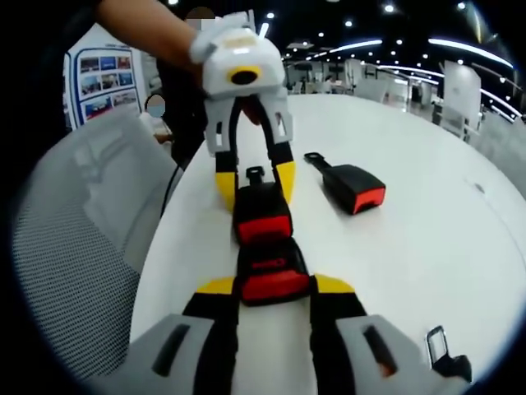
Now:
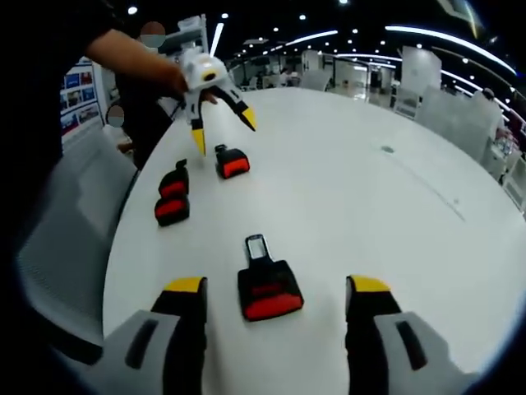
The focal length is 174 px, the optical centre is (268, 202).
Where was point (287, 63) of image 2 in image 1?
[330, 71]
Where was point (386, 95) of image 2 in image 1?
[426, 111]
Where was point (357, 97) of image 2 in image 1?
[399, 112]
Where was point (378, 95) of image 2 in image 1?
[418, 110]
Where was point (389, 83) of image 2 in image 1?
[429, 99]
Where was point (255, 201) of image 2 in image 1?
[408, 262]
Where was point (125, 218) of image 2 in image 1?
[159, 256]
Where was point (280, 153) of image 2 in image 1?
[399, 180]
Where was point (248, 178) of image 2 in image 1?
[383, 219]
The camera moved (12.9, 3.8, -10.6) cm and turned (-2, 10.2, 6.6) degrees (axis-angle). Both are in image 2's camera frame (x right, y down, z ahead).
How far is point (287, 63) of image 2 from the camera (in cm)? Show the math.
Same point in image 1: (330, 71)
Lens distortion: too large to triangulate
Depth ≈ 461.1 cm
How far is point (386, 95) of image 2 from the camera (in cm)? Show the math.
Same point in image 1: (426, 111)
Lens distortion: too large to triangulate
Depth ≈ 377.0 cm
